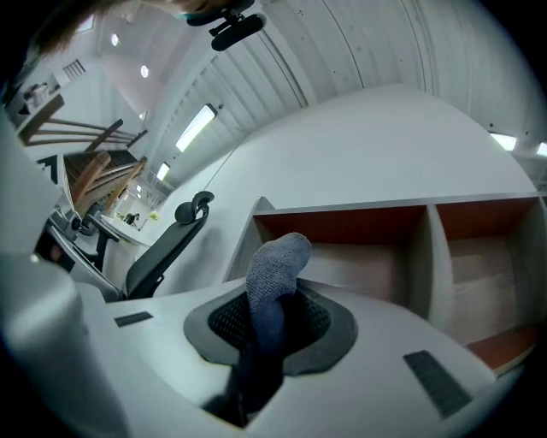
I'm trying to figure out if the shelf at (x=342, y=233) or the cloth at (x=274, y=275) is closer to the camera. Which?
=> The cloth.
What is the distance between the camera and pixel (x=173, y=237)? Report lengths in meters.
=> About 0.474 meters.
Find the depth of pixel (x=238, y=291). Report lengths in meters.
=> About 0.077 meters.
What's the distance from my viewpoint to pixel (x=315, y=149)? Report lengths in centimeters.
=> About 54.6 centimeters.
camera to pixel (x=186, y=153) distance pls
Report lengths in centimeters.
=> About 225.4 centimeters.
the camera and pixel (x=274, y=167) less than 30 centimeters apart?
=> No.
